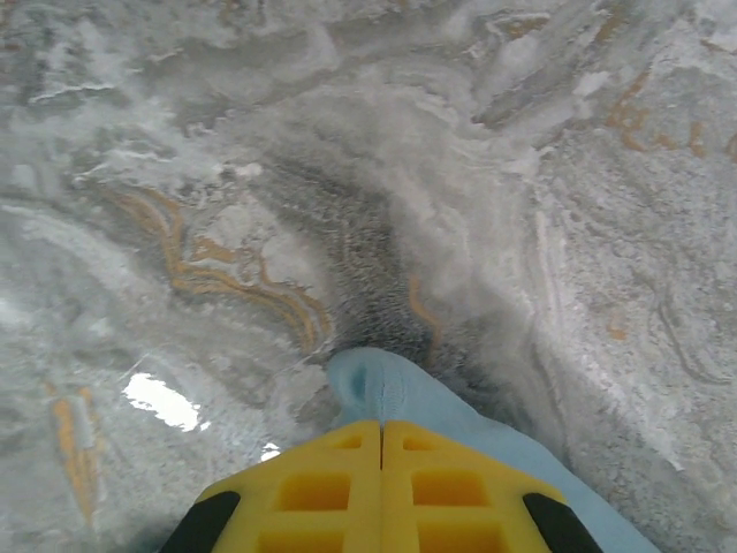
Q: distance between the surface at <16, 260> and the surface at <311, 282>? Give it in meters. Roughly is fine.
0.09 m.
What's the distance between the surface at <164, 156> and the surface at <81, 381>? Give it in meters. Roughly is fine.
0.08 m.
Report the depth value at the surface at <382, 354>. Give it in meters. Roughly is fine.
0.15 m.
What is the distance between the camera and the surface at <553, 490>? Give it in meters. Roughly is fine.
0.06 m.
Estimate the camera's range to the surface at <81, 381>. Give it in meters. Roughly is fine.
0.15 m.
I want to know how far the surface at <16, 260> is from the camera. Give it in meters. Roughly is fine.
0.13 m.
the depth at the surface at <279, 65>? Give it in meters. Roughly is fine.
0.13 m.
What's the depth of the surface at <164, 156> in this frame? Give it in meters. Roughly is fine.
0.13 m.
